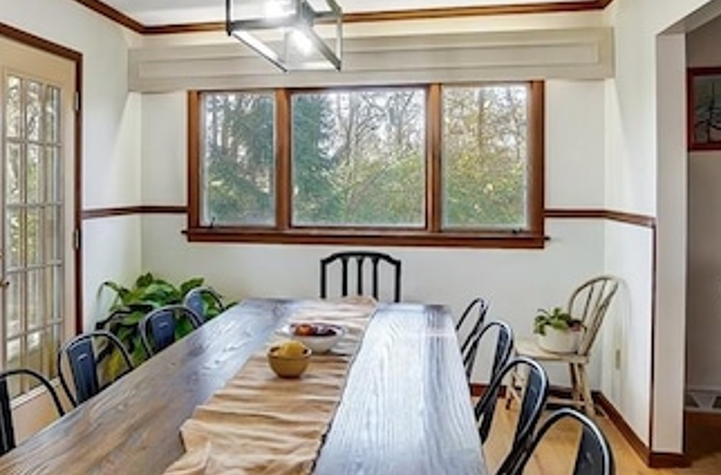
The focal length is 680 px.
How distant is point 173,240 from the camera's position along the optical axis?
4.60m

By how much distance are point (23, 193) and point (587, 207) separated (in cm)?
327

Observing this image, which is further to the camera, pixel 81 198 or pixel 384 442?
pixel 81 198

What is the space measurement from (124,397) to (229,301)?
273cm

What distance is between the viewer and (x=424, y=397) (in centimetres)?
199

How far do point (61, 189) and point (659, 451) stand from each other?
3.32 m

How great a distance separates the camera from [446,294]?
4.45 metres

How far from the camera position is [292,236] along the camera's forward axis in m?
4.50

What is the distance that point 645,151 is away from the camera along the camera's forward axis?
11.5 ft

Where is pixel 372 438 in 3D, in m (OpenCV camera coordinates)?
(0.02, 0.48, 1.68)

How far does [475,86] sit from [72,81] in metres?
2.48

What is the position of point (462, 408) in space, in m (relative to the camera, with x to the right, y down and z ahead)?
(0.26, 0.46, 1.91)

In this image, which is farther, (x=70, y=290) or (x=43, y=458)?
(x=70, y=290)

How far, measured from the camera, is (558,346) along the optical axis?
394cm

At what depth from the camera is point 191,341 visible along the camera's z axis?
251 cm

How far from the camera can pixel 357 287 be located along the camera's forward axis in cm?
442

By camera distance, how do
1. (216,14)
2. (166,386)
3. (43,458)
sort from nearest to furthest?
(43,458)
(166,386)
(216,14)

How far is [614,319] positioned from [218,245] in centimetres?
250

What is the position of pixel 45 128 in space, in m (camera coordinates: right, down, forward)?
(-1.70, -0.58, 3.43)

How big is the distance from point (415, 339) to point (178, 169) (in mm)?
2598

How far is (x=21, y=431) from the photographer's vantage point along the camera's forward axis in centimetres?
330

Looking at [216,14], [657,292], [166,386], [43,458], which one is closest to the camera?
[43,458]

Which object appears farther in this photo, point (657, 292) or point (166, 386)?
point (657, 292)
